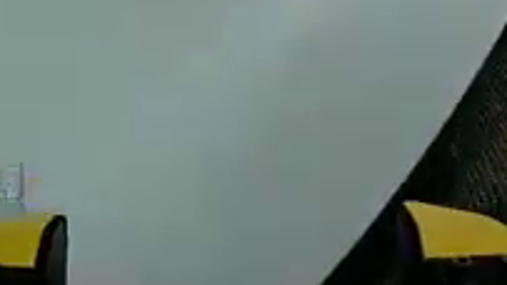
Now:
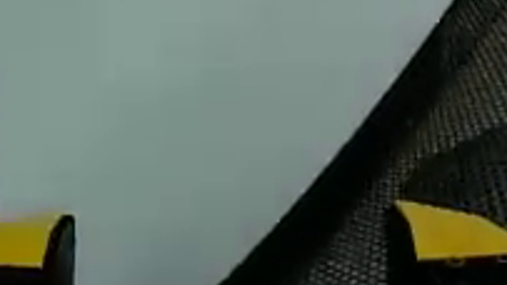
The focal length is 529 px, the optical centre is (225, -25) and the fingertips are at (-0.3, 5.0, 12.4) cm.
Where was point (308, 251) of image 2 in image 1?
out of view
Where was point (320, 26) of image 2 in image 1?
[331, 137]
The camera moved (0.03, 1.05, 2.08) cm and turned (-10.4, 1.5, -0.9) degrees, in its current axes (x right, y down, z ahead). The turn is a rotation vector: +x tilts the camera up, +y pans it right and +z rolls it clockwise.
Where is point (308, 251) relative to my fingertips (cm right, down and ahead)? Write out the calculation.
Match in image 1: out of view, so can't triangulate
Depth by eye ≈ 14.6 cm
Right of the camera ≈ 2.6 cm
Down from the camera ≈ 8.5 cm
Offset = (right, down, depth) - fingertips = (2.6, 8.5, 14.6) - (-0.3, 5.0, 12.4) = (2.9, 3.5, 2.2) cm
Between the fingers? no
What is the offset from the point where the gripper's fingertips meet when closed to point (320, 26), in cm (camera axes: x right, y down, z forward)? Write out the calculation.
Match in image 1: (331, 137)
Lens distortion: too large to triangulate
Depth by eye ≈ 18.5 cm
Right of the camera = (x - centre x) × depth / focal length = (320 - 225) × 18.5 / 529 = 3.3 cm
Down from the camera = (y - centre y) × depth / focal length = (26 - (-25)) × 18.5 / 529 = 1.8 cm
Offset = (right, down, depth) - fingertips = (3.3, 1.8, 18.5) - (-0.3, 5.0, 12.4) = (3.6, -3.2, 6.1) cm
Between the fingers? no
